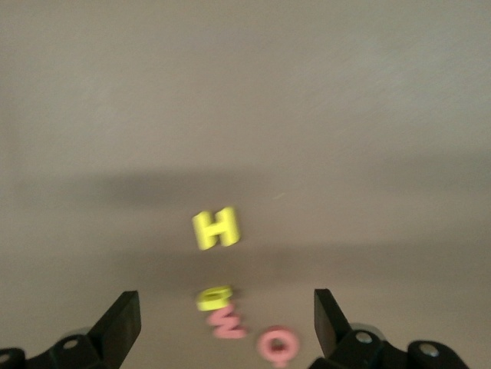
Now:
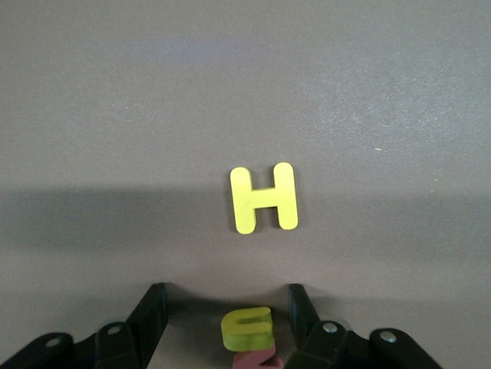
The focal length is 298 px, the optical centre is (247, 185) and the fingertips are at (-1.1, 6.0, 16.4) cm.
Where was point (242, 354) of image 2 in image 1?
[212, 311]
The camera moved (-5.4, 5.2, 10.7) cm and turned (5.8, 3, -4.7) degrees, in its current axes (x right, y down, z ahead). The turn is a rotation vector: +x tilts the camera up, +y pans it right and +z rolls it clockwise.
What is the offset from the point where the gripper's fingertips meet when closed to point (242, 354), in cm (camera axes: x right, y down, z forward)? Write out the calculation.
In image 1: (212, 311)
Lens distortion: small
Corrected for the turn = (212, 311) rotated by (-5.8, -3, 4.7) degrees = (182, 345)
Disparity in x = 182 - 242 = -60 px
Pixels from centre = 182 - 247 = -65 px
Depth = (focal length · move right - pixels from centre · move ahead) / disparity = (298 · (-5.4) - (-65) · 10.7) / (-60) = (-1609.2 - (-695.5)) / (-60) = -913.7 / (-60) = 15.2 cm
Right of the camera = (x - centre x) · depth / focal length = (242 - 247) · 15.2 / 298 = -0.3 cm
Down from the camera = (y - centre y) · depth / focal length = (354 - 185) · 15.2 / 298 = 8.6 cm
Offset = (right, down, depth) - fingertips = (-0.3, 8.6, 15.2) - (-1.1, 6.0, 16.4) = (0.8, 2.6, -1.2) cm
Would closing now pinch that exact spot? no
